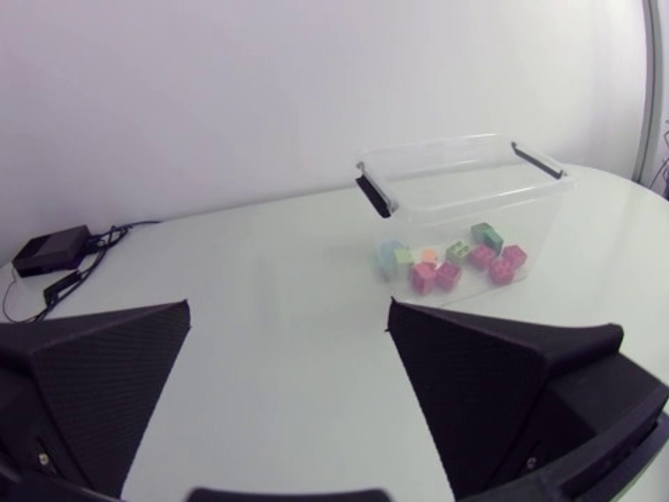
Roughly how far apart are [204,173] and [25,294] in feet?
1.816

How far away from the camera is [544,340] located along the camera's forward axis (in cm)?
5.1

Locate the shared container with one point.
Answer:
(456,148)

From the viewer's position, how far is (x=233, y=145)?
62.7 centimetres

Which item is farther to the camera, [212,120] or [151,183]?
[151,183]

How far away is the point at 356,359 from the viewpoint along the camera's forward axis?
37.0cm

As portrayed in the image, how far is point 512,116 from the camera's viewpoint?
70.4 centimetres

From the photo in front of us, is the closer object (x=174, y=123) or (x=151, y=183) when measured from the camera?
(x=174, y=123)

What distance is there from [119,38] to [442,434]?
754 millimetres

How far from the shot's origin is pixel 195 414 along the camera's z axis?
0.310 m

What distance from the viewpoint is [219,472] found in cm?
25.4

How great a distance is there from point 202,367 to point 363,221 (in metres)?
0.393

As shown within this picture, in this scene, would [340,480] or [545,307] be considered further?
[545,307]

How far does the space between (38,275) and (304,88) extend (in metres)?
0.803

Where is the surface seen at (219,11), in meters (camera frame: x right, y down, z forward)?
(-0.206, -0.463, 0.452)

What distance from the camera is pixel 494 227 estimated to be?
1.114 feet

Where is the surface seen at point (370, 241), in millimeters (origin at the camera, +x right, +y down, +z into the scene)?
(63, -15, 555)

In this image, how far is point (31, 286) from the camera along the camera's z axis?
50.0cm
